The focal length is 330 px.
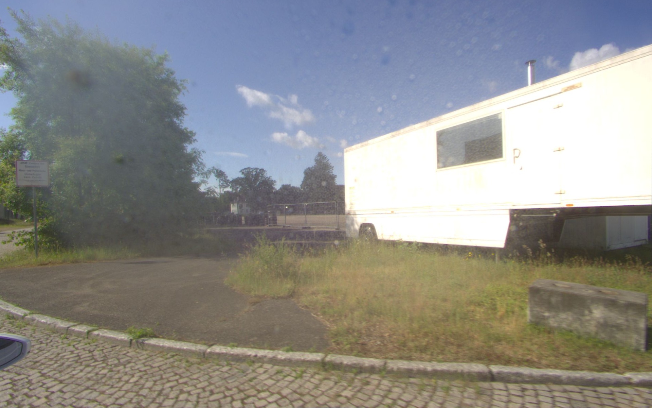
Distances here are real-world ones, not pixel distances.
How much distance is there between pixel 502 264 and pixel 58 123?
1791 centimetres

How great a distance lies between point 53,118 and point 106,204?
11.7 ft

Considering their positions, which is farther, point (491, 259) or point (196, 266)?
point (196, 266)

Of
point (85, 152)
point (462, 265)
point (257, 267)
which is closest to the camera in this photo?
point (257, 267)

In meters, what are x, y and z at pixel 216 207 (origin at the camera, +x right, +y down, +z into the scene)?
(-4.72, -0.10, 14.29)

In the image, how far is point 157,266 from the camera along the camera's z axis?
28.5ft

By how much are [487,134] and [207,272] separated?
28.8ft

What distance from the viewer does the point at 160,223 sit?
1265cm

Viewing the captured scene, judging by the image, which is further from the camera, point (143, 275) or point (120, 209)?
point (120, 209)

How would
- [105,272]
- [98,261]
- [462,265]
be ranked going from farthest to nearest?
[98,261] > [105,272] > [462,265]

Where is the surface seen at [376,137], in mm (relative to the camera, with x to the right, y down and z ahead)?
(1647, -2304, 11040)

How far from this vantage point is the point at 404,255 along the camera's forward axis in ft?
29.1

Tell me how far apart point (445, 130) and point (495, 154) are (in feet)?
6.37

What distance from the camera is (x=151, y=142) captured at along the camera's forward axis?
1368 cm

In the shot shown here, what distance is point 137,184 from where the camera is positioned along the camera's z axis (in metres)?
13.2

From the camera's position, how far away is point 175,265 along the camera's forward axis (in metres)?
8.84

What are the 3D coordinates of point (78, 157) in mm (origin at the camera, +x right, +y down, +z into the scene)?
(-8195, -1665, 11024)

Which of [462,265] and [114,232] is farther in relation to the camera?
[114,232]

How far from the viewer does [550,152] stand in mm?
6561

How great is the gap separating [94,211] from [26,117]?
5.77 m

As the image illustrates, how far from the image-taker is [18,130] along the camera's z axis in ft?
40.7

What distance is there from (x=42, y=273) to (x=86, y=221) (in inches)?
214

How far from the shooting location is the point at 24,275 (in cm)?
764
